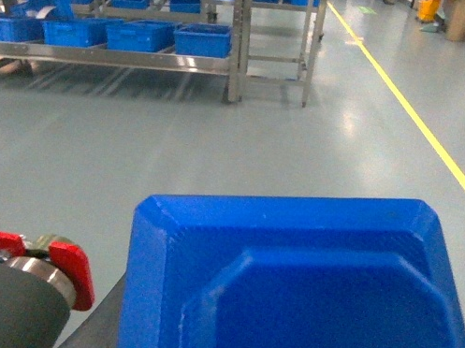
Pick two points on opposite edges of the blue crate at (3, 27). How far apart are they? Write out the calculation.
Physical size: about 16.0 cm
Opposite edges: (2, 40), (4, 16)
Size in the image = sqrt((4 - 2)^2 + (40 - 16)^2) = 24 px
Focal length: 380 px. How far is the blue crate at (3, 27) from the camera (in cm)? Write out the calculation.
Depth = focal length * physical size / size in the image = 380 * 16.0 / 24 = 253.3 cm
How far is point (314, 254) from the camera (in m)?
0.062
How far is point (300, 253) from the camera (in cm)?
6.3
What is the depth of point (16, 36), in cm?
253.7
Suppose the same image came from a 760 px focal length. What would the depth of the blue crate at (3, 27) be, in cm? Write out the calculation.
Depth = focal length * physical size / size in the image = 760 * 16.0 / 24 = 506.7 cm
